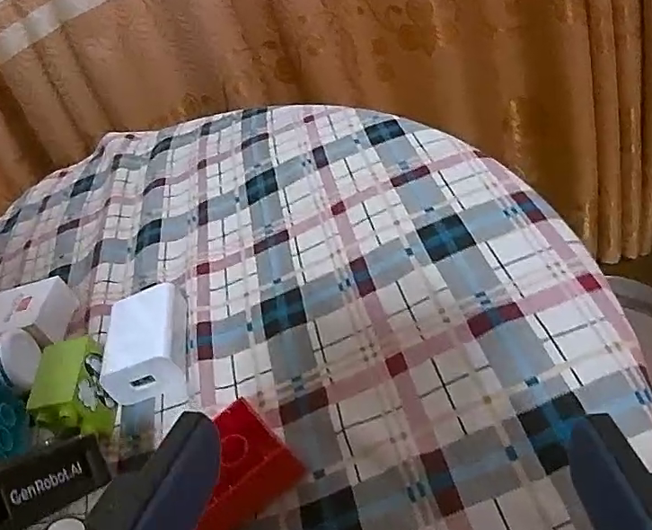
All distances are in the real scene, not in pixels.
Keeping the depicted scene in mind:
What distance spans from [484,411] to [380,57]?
0.59 meters

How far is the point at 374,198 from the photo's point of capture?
28.3 centimetres

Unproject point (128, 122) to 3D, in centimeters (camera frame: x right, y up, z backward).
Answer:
(-23.2, 16.4, -60.1)

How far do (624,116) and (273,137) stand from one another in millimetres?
562

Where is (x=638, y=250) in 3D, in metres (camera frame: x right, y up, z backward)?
(0.538, 0.027, -0.848)

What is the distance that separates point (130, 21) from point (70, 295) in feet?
1.17

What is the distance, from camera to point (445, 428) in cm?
17.7

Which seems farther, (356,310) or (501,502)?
(356,310)

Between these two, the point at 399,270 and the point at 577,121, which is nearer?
the point at 399,270

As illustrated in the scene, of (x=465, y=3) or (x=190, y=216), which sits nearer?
(x=190, y=216)

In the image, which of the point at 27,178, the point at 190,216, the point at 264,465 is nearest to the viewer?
the point at 264,465

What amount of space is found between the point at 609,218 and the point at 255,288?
71.0 centimetres

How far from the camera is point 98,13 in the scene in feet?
1.70

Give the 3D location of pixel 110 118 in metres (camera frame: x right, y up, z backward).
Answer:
(-0.256, 0.171, -0.601)

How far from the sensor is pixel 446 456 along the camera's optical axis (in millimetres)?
169

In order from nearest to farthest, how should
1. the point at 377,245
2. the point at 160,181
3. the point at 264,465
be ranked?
1. the point at 264,465
2. the point at 377,245
3. the point at 160,181

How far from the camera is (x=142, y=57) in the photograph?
1.833 ft

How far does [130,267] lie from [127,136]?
186 mm

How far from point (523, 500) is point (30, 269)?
1.189 ft

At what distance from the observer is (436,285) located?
226mm

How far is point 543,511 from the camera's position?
0.14 metres

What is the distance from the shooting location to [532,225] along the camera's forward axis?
0.23 m

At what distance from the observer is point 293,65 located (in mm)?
613
